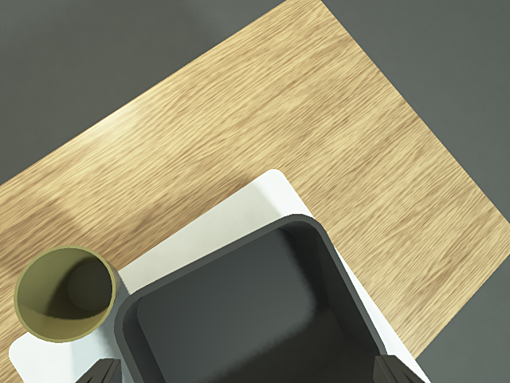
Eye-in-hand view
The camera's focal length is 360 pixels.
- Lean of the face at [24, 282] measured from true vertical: 9°
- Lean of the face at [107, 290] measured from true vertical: 90°
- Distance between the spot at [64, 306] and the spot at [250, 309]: 21.8cm
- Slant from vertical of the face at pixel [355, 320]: 0°
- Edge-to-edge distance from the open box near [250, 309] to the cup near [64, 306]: 0.6cm
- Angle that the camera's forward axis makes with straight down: 15°
